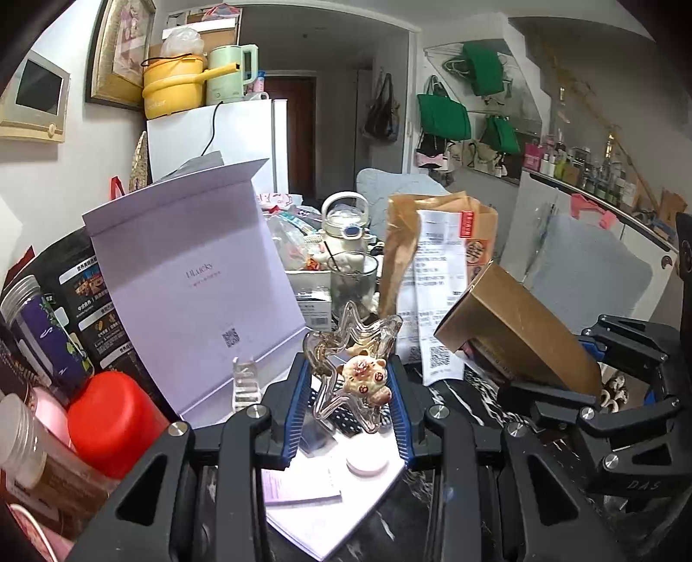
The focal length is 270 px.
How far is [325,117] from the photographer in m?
3.090

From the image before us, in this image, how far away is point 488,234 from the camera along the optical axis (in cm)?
33.1

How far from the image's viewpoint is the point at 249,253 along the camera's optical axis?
1.053 feet

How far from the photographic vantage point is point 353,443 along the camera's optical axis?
0.880 ft

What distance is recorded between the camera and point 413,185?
2.490 feet

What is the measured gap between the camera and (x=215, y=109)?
25.81 inches

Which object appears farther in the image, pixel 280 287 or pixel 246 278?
pixel 280 287

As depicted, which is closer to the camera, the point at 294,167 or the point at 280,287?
the point at 280,287

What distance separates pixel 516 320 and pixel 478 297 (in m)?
0.022

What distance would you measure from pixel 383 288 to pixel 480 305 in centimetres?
31.6

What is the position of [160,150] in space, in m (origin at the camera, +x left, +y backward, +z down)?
(0.621, -0.636, -0.478)

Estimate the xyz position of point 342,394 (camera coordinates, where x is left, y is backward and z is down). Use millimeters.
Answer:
(1, -105, 43)

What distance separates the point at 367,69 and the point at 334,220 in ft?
9.475

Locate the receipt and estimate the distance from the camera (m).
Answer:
(437,277), 0.351 m

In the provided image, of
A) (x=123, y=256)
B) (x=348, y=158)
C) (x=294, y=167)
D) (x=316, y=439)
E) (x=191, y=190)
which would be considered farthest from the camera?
(x=294, y=167)

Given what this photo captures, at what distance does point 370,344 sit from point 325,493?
8.48 inches

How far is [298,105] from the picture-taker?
3.022 m

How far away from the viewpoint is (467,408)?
327mm

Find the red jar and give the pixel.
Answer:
(115, 422)
